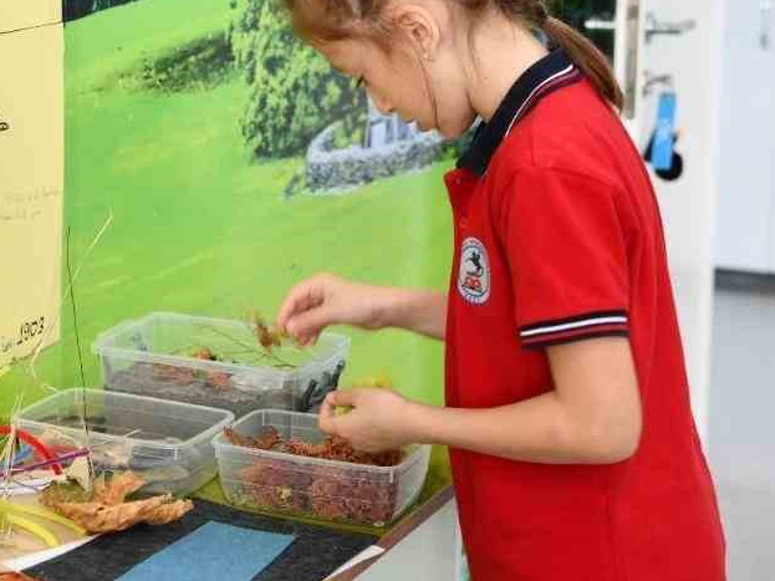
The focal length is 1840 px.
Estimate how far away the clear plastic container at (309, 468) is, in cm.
189.7
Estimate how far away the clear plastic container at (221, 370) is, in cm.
212.3
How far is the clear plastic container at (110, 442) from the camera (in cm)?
199.5
